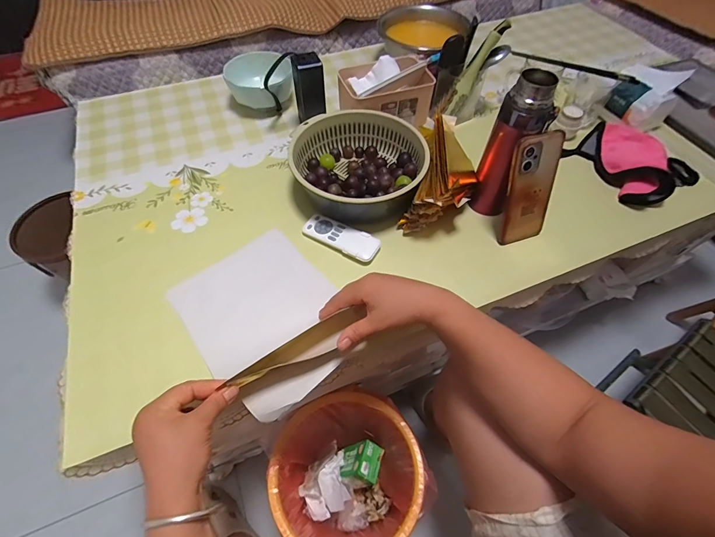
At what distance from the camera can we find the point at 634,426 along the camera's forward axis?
12.13 inches

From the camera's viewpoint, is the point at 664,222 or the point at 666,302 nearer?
the point at 664,222

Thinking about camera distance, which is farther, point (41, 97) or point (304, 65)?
point (41, 97)

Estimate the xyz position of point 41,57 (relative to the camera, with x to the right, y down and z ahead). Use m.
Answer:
(-0.966, -0.645, 1.067)

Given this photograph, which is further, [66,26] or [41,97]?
[41,97]

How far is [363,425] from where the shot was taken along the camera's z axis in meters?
0.66

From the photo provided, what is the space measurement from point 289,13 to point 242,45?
0.700 ft

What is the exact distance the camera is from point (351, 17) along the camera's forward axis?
124.7 centimetres

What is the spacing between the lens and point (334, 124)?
64.1cm

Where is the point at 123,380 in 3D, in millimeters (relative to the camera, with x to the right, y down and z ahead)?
(-293, 141, 437)

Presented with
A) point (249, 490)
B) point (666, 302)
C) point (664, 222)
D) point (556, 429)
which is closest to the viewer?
point (556, 429)

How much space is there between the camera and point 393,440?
2.084 ft

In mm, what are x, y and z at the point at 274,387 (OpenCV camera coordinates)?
(-102, 148, 432)

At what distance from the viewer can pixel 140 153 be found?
2.239 feet

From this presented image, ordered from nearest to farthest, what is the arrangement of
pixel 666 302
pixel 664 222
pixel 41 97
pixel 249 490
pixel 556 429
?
pixel 556 429 → pixel 664 222 → pixel 249 490 → pixel 666 302 → pixel 41 97

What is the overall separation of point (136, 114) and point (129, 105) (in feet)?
0.14

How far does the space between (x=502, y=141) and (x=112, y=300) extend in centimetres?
59.2

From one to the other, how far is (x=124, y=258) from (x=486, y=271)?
22.50 inches

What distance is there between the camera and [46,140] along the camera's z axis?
1833 millimetres

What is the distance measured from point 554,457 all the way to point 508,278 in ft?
0.91

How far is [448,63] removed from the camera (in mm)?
658

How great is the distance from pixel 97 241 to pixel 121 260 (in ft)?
0.23

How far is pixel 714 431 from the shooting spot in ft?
2.06
